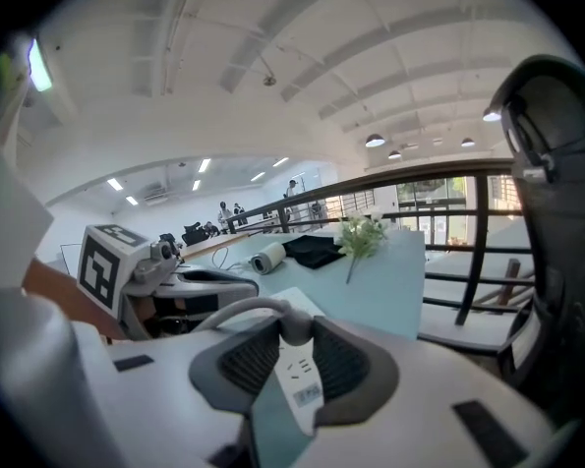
Taking the spot at pixel 207,135 as the reference, the spot at pixel 407,146 is farther away by 2.5 metres.
The plug seen at 297,320 lies at a distance from the spot at pixel 383,126 of about 7.1 metres.
Of the two, the spot at pixel 383,126 and the plug seen at 297,320, the one nearest the camera is the plug seen at 297,320.
The spot at pixel 407,146 and the spot at pixel 181,203 sit about 9.6 metres from each other.
Looking through the camera, the spot at pixel 262,119 is about 2.8 metres away.
The camera sees the spot at pixel 181,203 at a depth of 5.2 metres.
Depth-wise, of the spot at pixel 287,173 and the spot at pixel 337,195, the nearer is the spot at pixel 337,195.
